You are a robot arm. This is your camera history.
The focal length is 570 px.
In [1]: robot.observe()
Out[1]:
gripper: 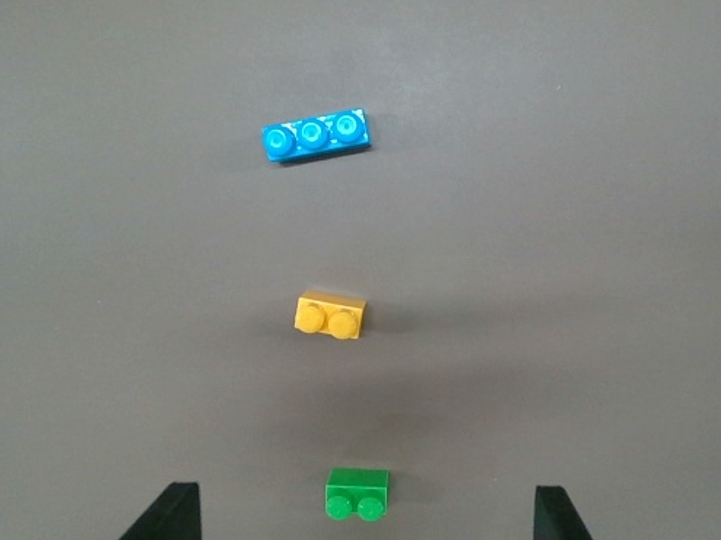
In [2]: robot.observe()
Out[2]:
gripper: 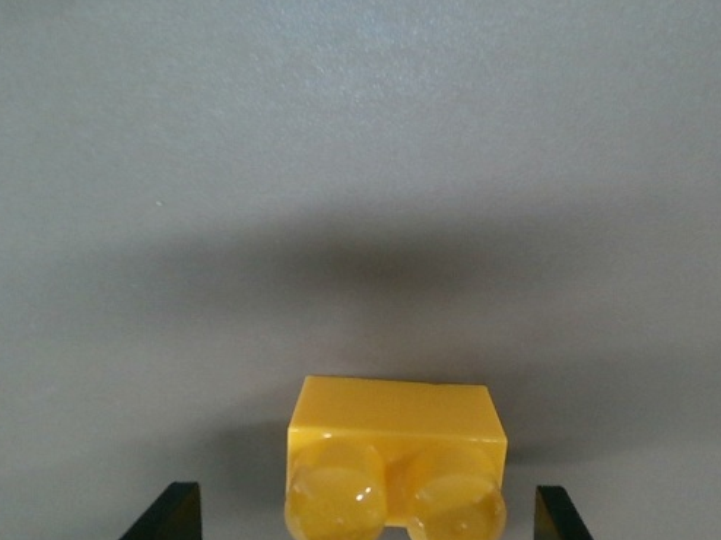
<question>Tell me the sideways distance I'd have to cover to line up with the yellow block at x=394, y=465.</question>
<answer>Right: 0.7 cm.</answer>
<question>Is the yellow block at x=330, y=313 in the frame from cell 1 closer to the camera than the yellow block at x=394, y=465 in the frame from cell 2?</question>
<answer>No.</answer>
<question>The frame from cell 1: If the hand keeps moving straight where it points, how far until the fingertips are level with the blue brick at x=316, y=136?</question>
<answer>35.9 cm.</answer>
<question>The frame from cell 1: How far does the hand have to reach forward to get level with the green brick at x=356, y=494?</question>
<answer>40.0 cm.</answer>
